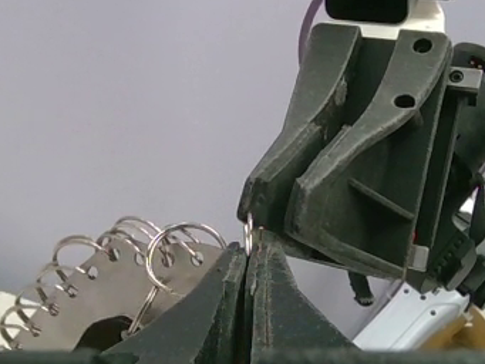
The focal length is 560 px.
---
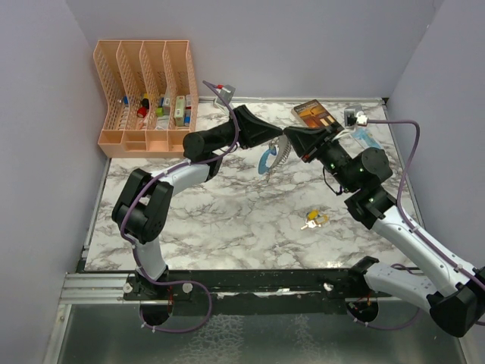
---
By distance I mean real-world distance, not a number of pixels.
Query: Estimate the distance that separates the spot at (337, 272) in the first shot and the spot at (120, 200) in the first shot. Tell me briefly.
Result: ~34.4 cm
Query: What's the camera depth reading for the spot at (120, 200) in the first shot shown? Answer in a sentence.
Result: The camera is 72.6 cm from the spot at (120, 200) in the first shot shown.
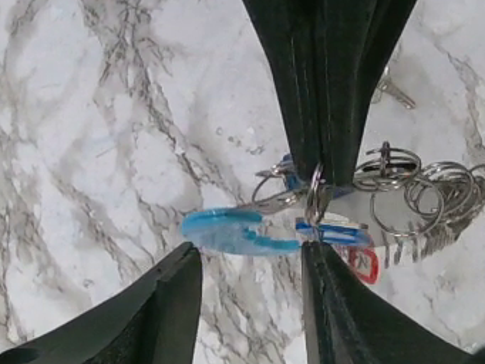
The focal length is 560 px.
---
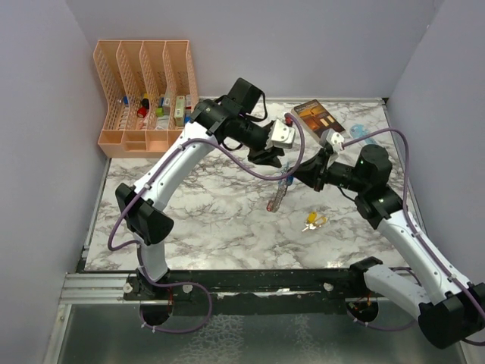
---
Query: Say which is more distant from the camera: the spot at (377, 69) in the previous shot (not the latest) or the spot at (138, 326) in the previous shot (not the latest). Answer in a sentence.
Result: That's the spot at (377, 69) in the previous shot (not the latest).
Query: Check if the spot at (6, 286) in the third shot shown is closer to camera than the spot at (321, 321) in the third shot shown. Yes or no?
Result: no
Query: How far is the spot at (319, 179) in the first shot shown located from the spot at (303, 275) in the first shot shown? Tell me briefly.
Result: Close to 69.1 cm.
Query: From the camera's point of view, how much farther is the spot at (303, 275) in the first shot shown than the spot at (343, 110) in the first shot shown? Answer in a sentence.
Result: The spot at (303, 275) in the first shot shown is farther by 61.1 cm.
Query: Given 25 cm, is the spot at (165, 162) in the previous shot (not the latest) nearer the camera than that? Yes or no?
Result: no
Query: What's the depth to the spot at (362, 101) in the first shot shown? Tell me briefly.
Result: 22.7 cm.
